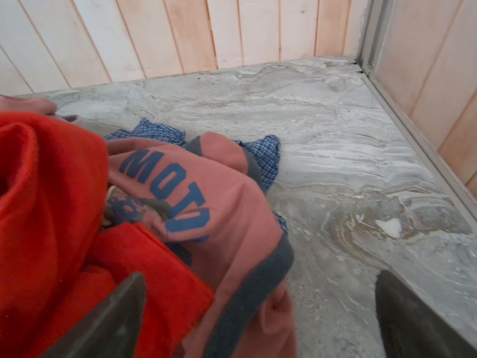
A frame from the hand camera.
### What is the full left/right, up/down, forward/back move of the jaws toward the red garment seen at x=23, y=265?
Left: 0.087 meters, up: 0.009 meters, forward: 0.002 meters.

### What's the camera's distance to the blue checked fabric seen at x=265, y=148?
0.262 meters.

### am I lined up on the blue checked fabric seen at x=265, y=148 to within 0.02 meters
Nope.

